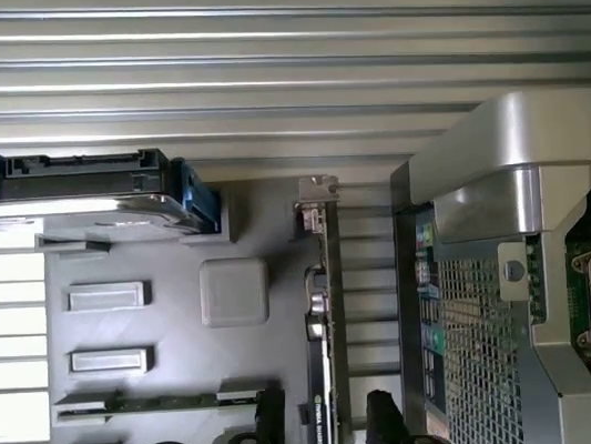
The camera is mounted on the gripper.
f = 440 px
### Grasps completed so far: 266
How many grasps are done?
So far, 266 grasps have been completed.

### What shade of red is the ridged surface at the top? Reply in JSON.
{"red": false, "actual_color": "silvery grey"}

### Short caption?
Computer parts on a ridged surface

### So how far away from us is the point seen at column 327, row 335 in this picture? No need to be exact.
25 centimeters

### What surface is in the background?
It is a pale, ridged surface with long parallel grooves.

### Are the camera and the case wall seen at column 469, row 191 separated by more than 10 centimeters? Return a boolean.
true

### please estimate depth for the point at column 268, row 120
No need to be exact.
34 centimeters

